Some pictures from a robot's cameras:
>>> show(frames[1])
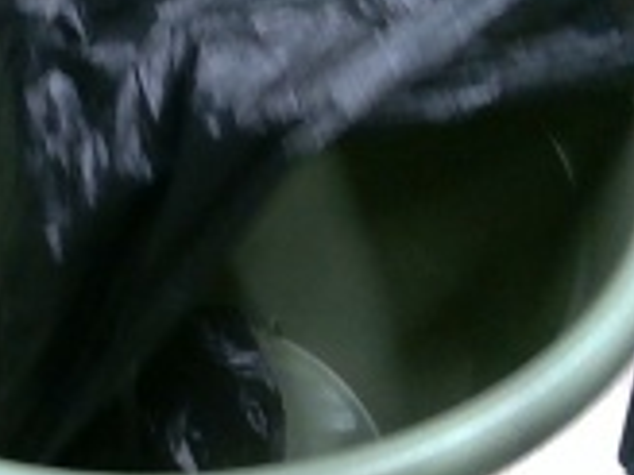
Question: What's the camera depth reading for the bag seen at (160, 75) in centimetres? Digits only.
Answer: 16.2

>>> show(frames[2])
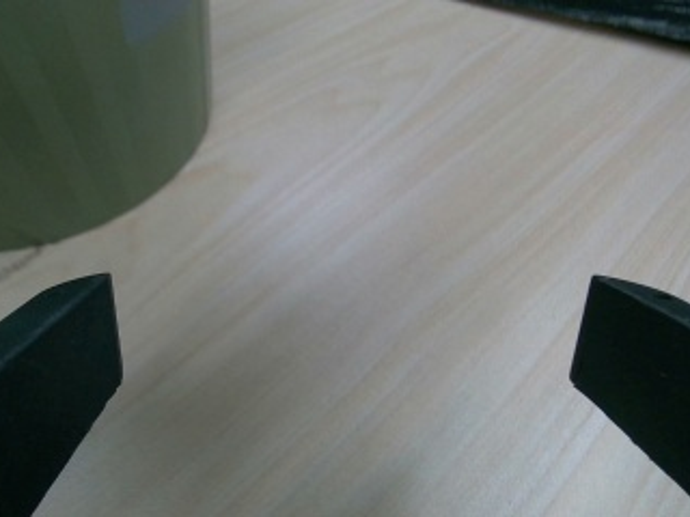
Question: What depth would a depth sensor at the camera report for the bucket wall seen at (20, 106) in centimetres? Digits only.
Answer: 12.1

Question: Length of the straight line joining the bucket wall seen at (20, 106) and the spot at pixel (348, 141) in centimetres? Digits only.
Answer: 13.4

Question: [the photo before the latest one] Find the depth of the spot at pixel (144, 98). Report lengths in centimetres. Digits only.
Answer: 15.9

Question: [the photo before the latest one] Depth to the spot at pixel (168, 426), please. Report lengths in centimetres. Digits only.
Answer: 21.4

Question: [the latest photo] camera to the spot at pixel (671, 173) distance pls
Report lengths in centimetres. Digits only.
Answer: 22.7

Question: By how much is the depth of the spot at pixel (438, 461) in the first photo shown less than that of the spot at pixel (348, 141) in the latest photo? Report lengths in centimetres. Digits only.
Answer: 9.1

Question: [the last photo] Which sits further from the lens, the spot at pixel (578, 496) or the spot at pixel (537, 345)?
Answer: spot at pixel (537, 345)

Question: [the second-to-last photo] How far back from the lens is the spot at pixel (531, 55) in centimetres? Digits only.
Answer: 18.2

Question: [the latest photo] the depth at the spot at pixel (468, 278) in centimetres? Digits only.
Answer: 18.5

